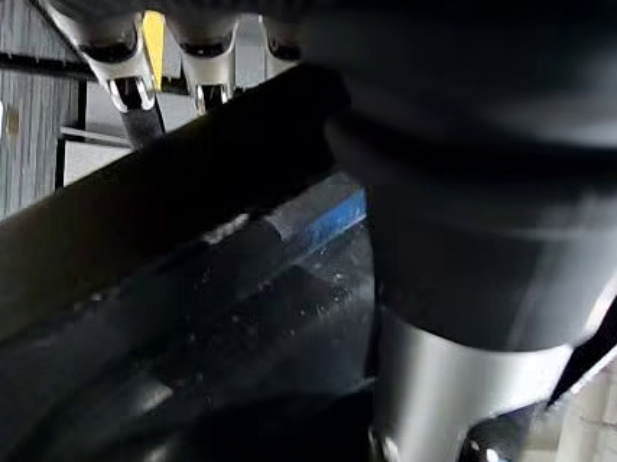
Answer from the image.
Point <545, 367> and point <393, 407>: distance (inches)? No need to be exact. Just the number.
1
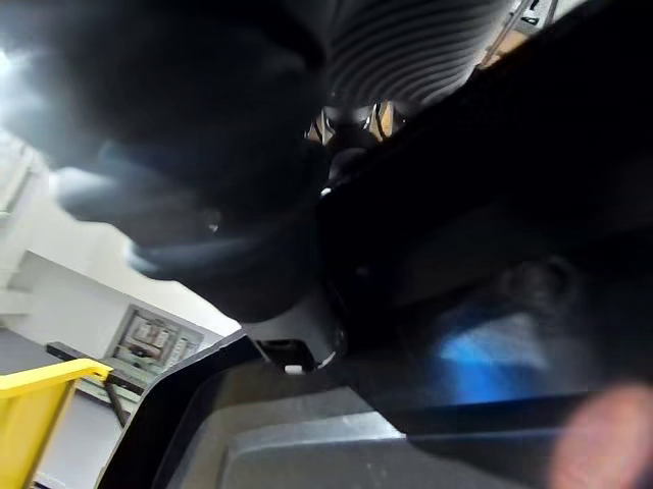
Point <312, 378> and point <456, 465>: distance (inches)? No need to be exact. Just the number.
2
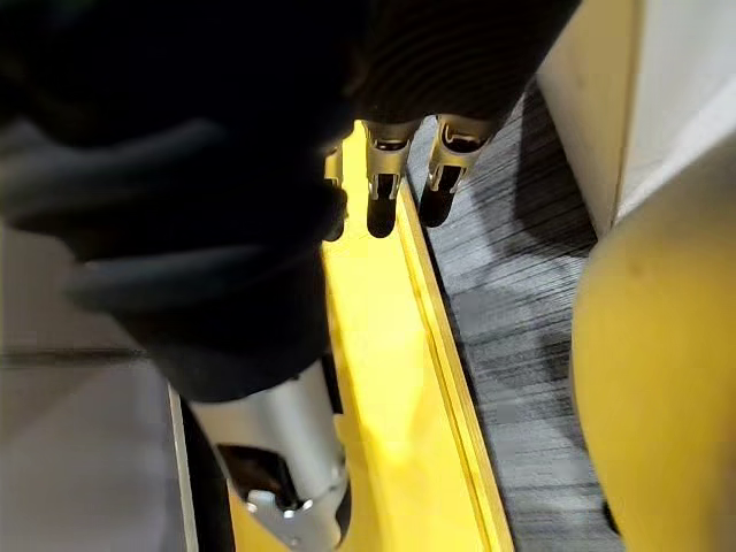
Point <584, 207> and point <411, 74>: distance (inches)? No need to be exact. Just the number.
22
